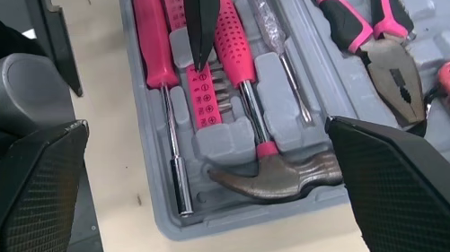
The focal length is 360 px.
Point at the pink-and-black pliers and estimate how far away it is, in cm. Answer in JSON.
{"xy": [375, 41], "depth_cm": 22.0}
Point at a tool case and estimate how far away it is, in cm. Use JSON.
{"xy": [336, 86], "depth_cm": 21.4}
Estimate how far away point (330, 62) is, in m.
0.221
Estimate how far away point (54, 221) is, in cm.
7.5
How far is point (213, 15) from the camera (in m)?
0.208
